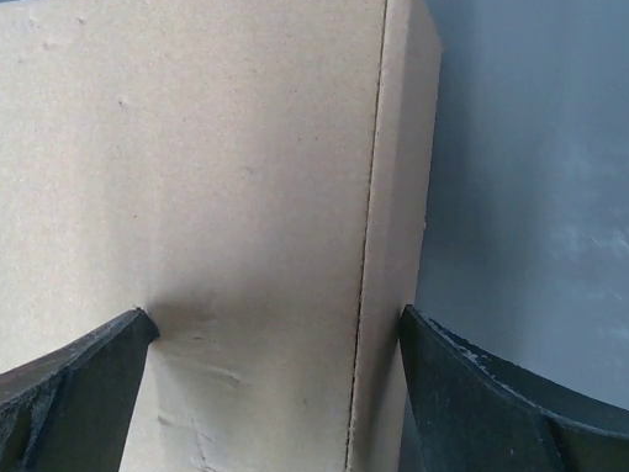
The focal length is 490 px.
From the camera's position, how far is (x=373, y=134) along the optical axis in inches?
4.59

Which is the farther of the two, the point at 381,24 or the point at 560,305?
the point at 560,305

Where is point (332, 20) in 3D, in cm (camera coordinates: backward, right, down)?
(-11.8, 0.4, -5.2)

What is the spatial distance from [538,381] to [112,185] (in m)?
0.125

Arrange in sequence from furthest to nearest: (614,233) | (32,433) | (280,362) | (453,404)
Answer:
(614,233) > (280,362) > (453,404) > (32,433)

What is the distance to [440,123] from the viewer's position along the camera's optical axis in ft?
0.545

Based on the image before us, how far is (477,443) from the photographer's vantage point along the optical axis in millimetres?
96

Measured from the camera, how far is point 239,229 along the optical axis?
0.131m

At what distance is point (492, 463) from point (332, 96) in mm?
87

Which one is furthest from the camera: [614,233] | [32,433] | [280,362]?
[614,233]

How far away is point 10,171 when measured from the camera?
0.161 metres

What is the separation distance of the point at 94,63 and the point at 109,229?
0.051 m

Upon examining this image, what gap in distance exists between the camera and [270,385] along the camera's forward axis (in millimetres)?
132

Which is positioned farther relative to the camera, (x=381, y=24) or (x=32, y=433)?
(x=381, y=24)

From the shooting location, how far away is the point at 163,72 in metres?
0.136

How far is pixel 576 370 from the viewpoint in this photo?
15.7 centimetres

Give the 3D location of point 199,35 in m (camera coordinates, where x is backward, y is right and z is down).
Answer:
(-0.131, -0.031, -0.054)

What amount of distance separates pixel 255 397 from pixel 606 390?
0.362 feet

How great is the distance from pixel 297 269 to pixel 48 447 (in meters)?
0.068

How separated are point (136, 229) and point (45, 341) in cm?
6.0

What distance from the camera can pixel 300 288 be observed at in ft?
0.415

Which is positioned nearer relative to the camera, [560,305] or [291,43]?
[291,43]

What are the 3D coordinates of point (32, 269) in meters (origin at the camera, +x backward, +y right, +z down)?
(-0.162, -0.098, 0.012)
